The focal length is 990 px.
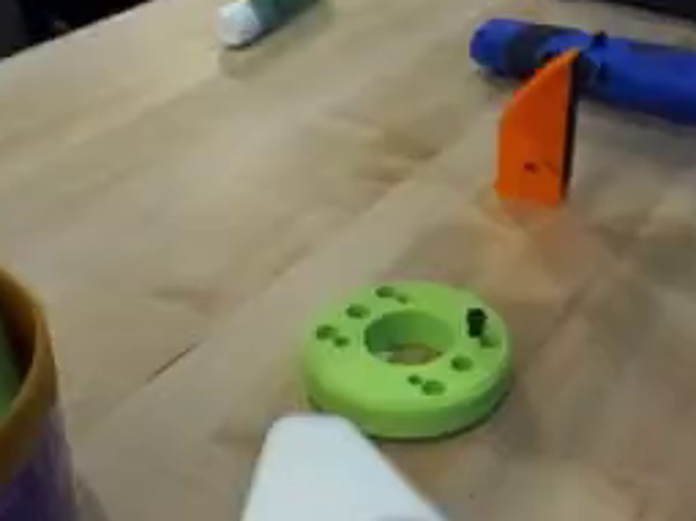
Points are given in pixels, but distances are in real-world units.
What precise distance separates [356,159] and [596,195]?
0.14 metres

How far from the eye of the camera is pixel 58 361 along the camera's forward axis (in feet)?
1.49

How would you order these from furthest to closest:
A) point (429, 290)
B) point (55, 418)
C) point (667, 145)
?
point (667, 145), point (429, 290), point (55, 418)

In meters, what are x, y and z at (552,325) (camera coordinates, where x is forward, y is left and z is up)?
(0.459, -0.096, -0.031)

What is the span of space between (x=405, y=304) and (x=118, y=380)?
0.12 metres

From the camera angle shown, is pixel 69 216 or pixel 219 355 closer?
pixel 219 355

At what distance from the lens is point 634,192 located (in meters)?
0.56

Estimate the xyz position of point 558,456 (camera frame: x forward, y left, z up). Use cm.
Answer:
(38.7, -8.4, -7.9)

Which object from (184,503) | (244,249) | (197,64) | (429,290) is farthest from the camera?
(197,64)

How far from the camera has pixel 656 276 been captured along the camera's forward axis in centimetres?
48.7

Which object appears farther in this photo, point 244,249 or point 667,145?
point 667,145

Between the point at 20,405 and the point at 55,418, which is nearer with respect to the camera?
the point at 20,405

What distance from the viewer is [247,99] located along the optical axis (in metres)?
0.68

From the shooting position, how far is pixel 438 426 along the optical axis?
393mm

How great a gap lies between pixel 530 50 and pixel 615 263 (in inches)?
8.67

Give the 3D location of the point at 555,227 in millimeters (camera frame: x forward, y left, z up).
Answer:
(530, -112, 18)

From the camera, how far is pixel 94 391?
43.8cm

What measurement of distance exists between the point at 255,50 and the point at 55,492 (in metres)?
0.48

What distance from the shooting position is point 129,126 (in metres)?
0.64

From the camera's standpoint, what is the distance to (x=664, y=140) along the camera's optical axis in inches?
24.14

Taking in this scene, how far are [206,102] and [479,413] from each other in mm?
348

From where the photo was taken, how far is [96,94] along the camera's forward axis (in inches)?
26.90

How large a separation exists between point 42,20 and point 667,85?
2.62 metres
